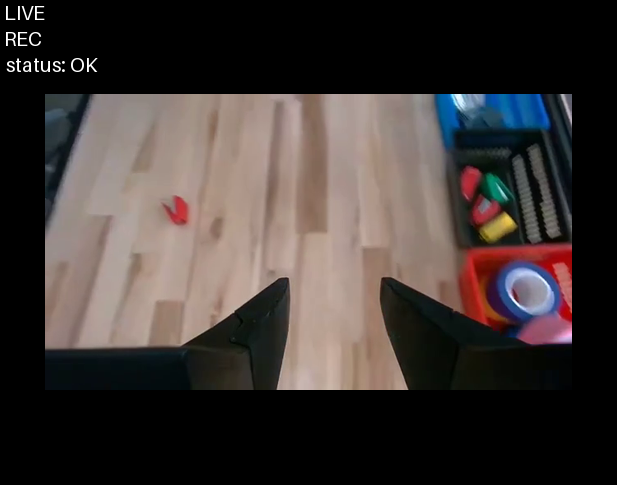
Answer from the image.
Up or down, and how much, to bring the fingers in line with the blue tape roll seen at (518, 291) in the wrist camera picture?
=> 3.9in down
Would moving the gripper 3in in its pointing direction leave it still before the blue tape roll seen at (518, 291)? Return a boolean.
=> True
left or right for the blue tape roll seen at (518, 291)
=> Right
